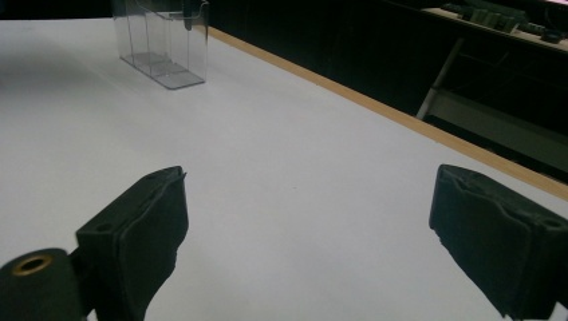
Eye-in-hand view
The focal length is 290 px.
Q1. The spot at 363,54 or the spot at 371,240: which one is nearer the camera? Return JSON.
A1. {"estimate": "spot at 371,240"}

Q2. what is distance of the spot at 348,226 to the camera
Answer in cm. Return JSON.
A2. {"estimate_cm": 24.0}

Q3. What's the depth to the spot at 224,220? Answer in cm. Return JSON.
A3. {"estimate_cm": 22.1}

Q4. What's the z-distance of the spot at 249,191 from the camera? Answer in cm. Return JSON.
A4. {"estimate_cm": 25.0}

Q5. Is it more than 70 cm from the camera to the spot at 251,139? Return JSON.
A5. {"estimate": false}

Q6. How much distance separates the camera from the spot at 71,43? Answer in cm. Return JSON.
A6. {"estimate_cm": 41.8}

